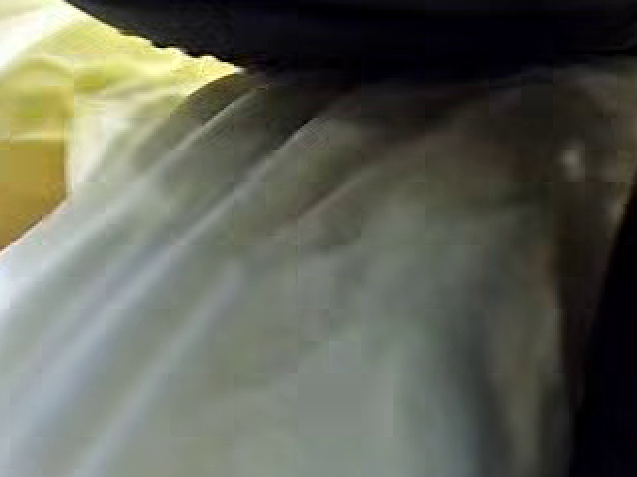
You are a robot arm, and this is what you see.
* **distance from camera to the point at 216,408:** 2.7 inches
* **the point at 376,314 depth value:** 2.6 inches
* **the point at 438,372 range from camera:** 2.4 inches
* **the point at 264,324 range from camera:** 2.8 inches
